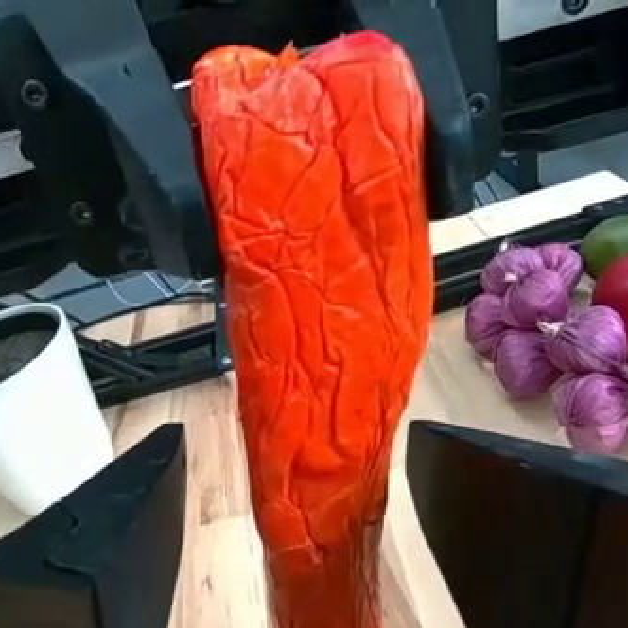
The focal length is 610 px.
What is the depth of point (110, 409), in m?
0.607
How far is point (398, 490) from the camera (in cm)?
42.2
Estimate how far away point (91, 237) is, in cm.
12.9
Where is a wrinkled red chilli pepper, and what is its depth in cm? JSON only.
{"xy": [311, 122], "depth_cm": 7.9}
